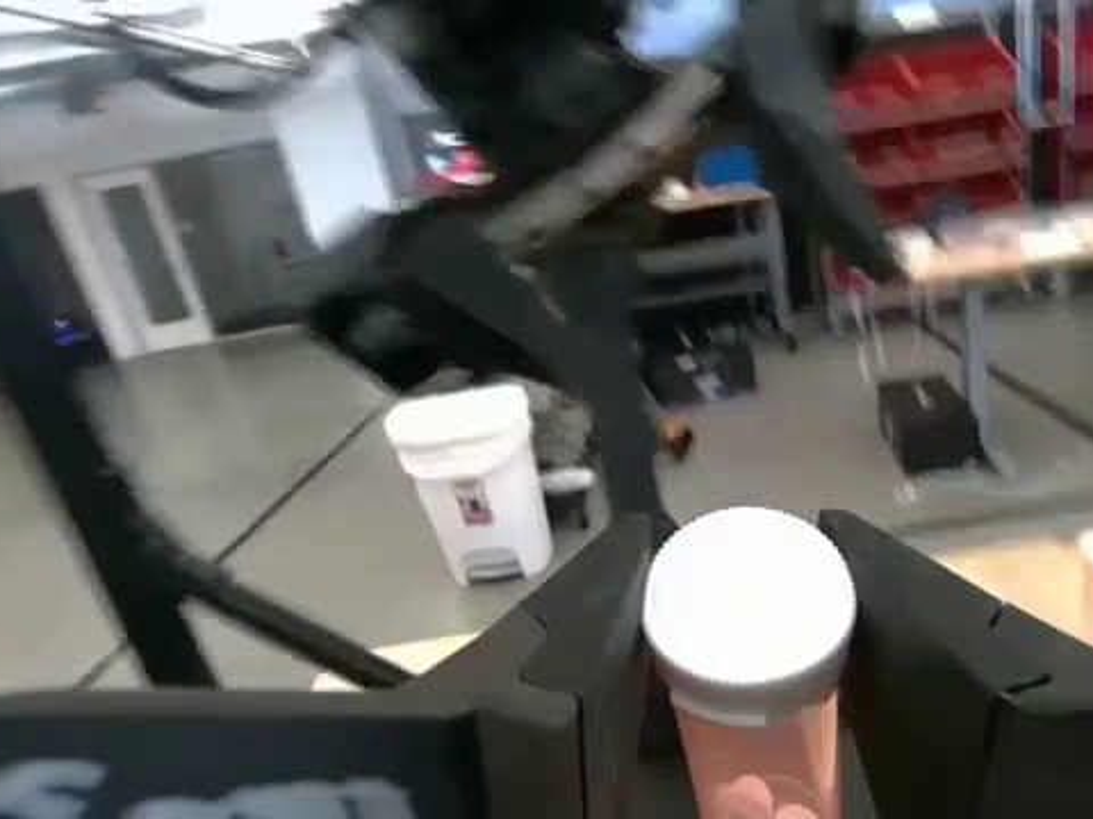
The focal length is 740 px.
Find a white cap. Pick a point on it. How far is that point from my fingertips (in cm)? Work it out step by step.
Where the fingertips would meet: at (730, 539), depth ≈ 10.9 cm
White cap: at (750, 583), depth ≈ 9.0 cm
Ahead = object depth - fingertip depth = 9.0 - 10.9 = -1.9 cm
Right of the fingertips ≈ 0.1 cm
Down from the fingertips ≈ 0.2 cm
Straight-line distance = √(ahead² + right² + down²) = √((-1.9)² + 0.1² + 0.2²) = 1.9 cm
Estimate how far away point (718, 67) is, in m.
0.204
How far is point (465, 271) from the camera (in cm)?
17.7
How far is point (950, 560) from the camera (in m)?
0.474
